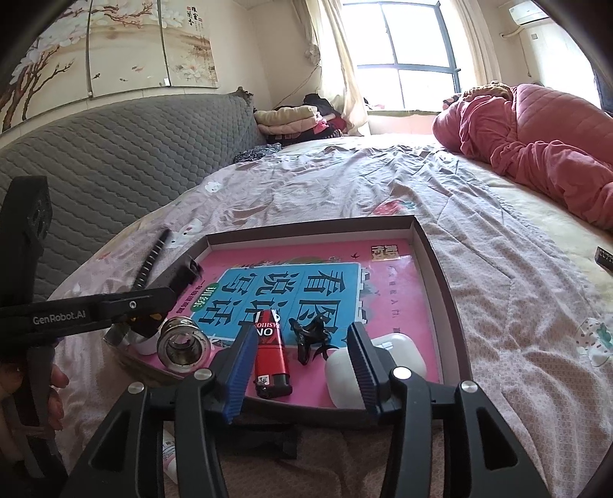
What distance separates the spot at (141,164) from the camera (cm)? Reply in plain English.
The distance from the camera to the spot at (141,164) is 72.8 cm.
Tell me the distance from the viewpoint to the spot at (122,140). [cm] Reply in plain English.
Seen from the camera, the spot at (122,140) lies at a depth of 62.0 cm.
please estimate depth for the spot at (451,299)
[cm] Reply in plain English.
Looking through the camera, the spot at (451,299) is about 13.8 cm away.
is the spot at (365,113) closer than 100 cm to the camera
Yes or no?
no
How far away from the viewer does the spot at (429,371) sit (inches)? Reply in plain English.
From the viewpoint of this photo, the spot at (429,371) is 5.0 in away.
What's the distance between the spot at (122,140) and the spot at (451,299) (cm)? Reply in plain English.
The distance separating the spot at (122,140) and the spot at (451,299) is roughly 109.4 cm.
